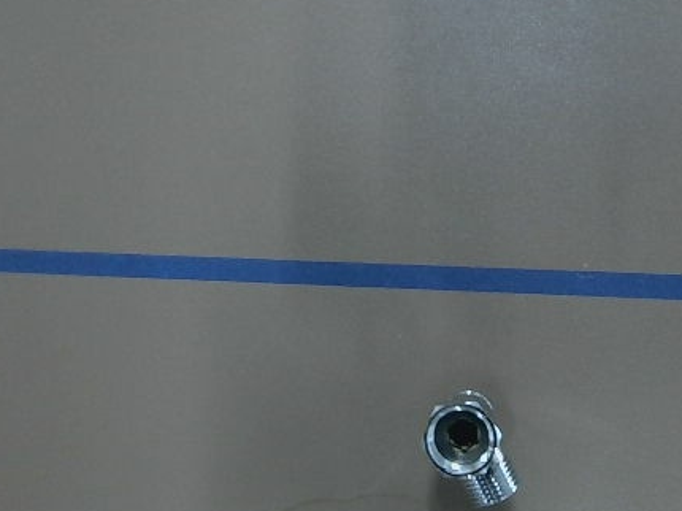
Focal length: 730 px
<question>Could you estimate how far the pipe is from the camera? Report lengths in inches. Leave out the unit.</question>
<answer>9.7</answer>
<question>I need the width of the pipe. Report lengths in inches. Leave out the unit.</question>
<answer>0.9</answer>
